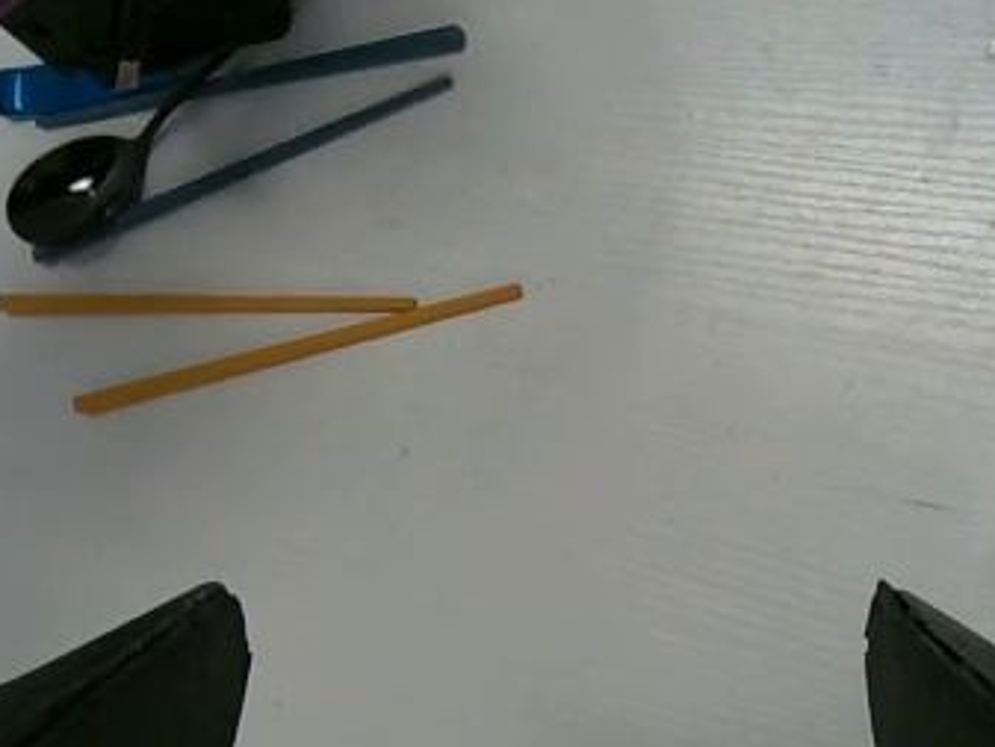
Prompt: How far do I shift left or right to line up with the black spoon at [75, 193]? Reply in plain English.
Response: I need to move sideways to line up with the black spoon at [75, 193], and the move is 8 in left.

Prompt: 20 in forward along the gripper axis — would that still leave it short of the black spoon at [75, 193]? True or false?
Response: False.

